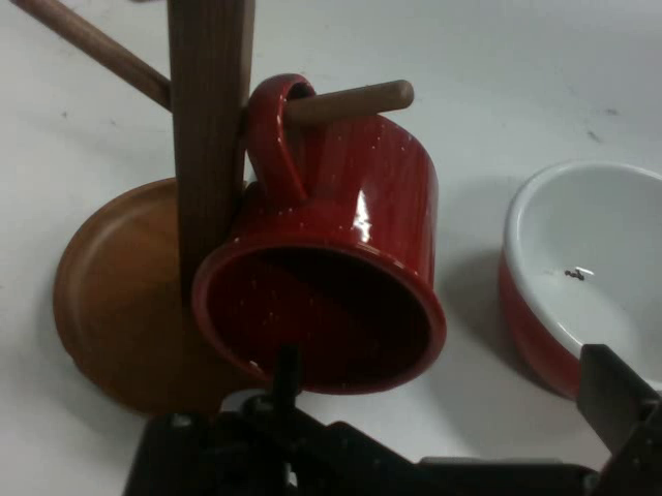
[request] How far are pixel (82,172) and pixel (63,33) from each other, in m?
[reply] ~0.183 m.
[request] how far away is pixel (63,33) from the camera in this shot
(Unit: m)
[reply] ~0.211 m.
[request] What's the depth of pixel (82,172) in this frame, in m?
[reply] ~0.381 m.
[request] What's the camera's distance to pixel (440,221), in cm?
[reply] ~41.1 cm.
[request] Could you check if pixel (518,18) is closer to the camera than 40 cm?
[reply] No.
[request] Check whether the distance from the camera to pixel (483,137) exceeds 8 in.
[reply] Yes.
